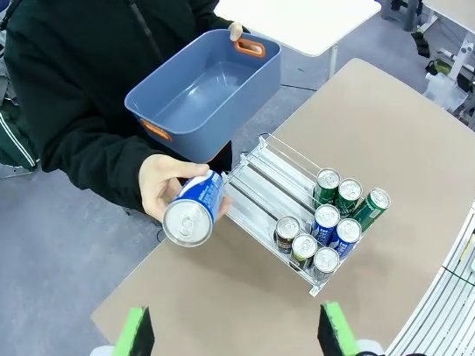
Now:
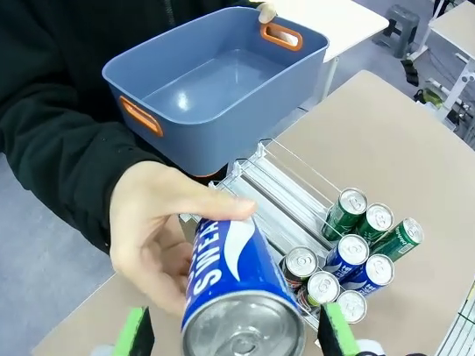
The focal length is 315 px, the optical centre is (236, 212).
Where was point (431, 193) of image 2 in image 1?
[414, 165]
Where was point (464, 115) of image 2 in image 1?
out of view
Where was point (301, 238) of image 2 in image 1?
[296, 210]
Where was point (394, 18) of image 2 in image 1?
out of view
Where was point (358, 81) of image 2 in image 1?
[348, 70]
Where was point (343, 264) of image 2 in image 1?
[319, 227]
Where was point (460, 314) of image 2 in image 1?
[453, 273]
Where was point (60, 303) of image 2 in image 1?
[110, 287]
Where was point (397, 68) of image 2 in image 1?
[408, 42]
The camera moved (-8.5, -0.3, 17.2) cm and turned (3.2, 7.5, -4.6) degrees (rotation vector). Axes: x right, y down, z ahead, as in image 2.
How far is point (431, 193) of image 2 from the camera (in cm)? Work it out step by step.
Match in image 1: (414, 165)
Lens distortion: too large to triangulate
Depth ≈ 69.0 cm
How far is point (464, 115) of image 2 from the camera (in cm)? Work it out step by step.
Match in image 1: out of view, so can't triangulate
Depth ≈ 208.7 cm
